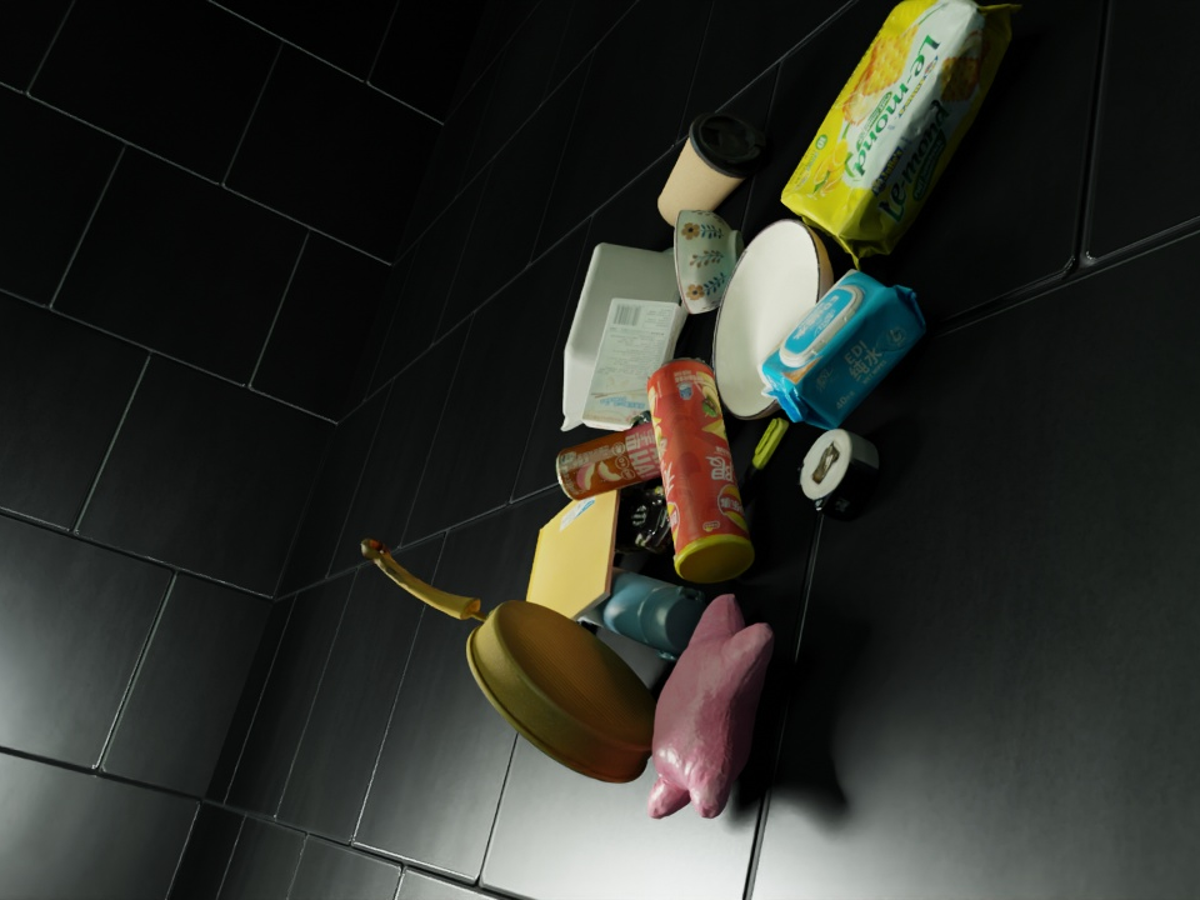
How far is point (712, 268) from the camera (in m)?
1.215
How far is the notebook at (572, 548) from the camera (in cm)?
121.0
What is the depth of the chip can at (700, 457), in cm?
107.2
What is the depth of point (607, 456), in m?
1.165
